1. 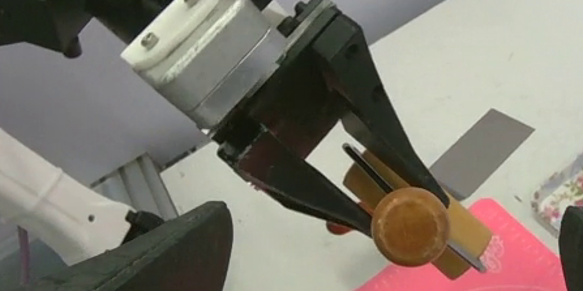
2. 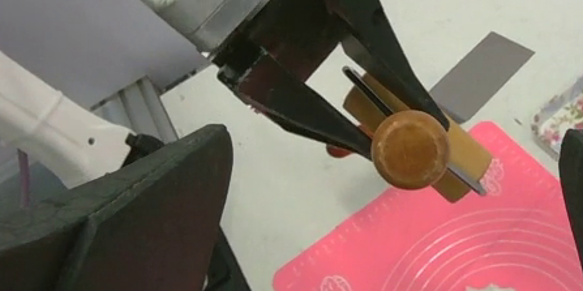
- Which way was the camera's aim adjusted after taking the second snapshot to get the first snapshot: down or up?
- Up
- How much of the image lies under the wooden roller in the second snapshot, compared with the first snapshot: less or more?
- More
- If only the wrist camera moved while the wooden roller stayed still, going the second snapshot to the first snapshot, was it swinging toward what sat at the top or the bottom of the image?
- The top
